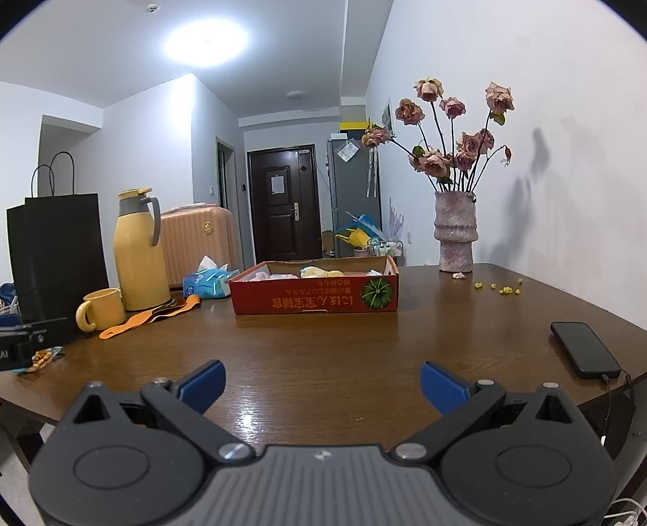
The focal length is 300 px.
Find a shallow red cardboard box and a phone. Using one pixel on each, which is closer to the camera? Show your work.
Shallow red cardboard box: at (360, 293), depth ≈ 55.0 cm
Phone: at (569, 333), depth ≈ 33.9 cm
Compare the depths: 33.9 < 55.0
Answer: phone
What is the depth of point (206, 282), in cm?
73.6
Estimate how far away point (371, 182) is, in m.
3.228
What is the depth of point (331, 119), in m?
4.479
